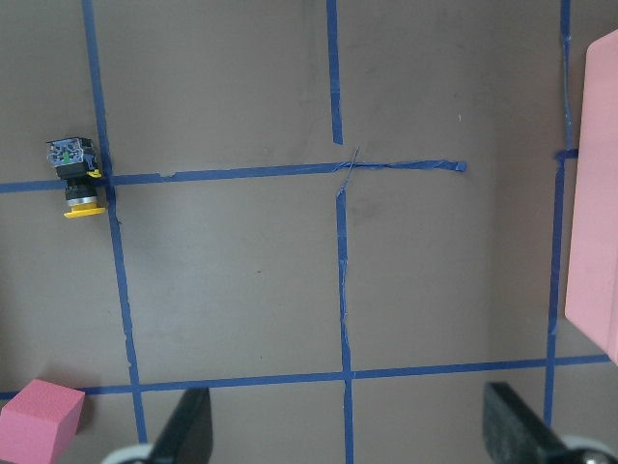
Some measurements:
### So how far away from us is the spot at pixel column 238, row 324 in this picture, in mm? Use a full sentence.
In this image, the depth of the spot at pixel column 238, row 324 is roughly 503 mm.

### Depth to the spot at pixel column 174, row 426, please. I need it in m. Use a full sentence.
The depth of the spot at pixel column 174, row 426 is 0.120 m.

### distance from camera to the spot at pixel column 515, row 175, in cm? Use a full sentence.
The spot at pixel column 515, row 175 lies at roughly 47.6 cm from the camera.

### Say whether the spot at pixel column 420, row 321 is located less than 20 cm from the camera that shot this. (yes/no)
no

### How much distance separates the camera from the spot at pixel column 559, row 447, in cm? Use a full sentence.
The spot at pixel column 559, row 447 is at a depth of 11.1 cm.

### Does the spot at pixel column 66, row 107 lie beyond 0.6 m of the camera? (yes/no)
no

